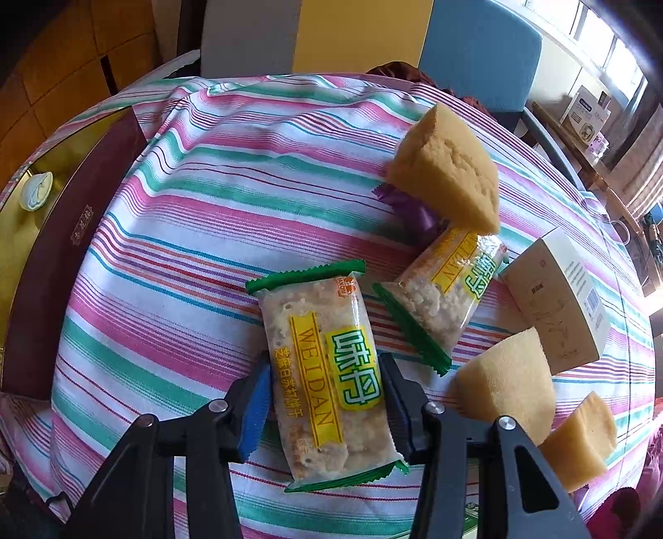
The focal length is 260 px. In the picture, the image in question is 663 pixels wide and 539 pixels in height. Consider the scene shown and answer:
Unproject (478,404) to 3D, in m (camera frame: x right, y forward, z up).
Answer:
(0.078, 0.103, -0.059)

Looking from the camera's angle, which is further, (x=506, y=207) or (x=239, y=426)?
(x=506, y=207)

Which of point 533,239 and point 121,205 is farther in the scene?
point 533,239

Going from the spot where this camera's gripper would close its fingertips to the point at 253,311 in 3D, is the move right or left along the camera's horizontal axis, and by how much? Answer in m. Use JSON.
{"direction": "left", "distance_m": 0.040}

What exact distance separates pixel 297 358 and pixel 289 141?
18.6cm

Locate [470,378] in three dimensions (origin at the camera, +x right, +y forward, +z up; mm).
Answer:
(73, 109, -45)

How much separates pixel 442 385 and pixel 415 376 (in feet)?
0.06

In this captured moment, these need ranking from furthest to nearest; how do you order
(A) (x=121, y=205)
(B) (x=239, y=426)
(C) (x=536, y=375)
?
(A) (x=121, y=205), (C) (x=536, y=375), (B) (x=239, y=426)

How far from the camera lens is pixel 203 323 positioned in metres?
0.13

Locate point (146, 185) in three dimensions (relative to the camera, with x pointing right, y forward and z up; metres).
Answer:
(-0.152, 0.163, 0.087)

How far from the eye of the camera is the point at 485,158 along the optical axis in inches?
4.86

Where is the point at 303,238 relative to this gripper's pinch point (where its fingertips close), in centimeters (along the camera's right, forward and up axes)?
(-1.5, 2.7, 6.8)

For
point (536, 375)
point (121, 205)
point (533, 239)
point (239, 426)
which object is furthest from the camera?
point (533, 239)

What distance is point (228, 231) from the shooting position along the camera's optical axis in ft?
0.50

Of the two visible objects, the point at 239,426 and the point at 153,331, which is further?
the point at 153,331

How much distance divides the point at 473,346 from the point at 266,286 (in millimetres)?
129

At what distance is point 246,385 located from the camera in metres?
0.09

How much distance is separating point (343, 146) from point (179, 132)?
0.17 metres

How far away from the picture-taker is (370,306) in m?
0.14

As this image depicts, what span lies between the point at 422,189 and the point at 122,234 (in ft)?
0.67

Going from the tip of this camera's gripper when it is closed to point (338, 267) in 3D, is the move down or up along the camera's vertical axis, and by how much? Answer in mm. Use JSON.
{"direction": "up", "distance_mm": 47}

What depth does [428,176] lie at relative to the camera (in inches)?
4.31

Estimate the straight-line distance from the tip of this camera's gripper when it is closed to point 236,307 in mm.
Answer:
56

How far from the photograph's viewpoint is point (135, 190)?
0.497ft

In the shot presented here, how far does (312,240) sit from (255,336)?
0.07 metres

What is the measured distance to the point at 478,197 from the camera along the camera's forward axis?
0.11m

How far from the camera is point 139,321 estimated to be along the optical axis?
0.12 metres
